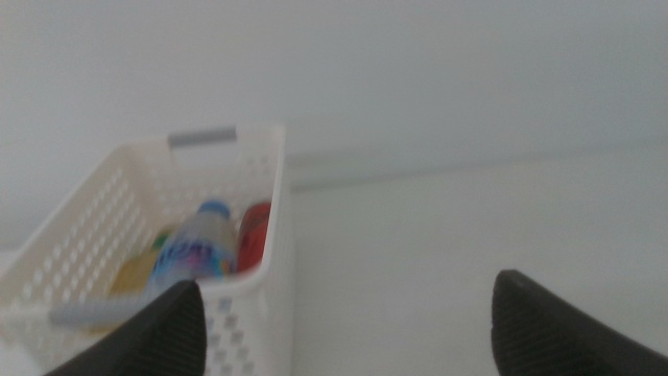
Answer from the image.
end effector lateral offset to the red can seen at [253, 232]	Left 8.0 centimeters
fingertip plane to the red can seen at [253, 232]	30.2 centimeters
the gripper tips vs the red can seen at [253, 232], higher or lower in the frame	Lower
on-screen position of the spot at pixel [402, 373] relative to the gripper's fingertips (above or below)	Below
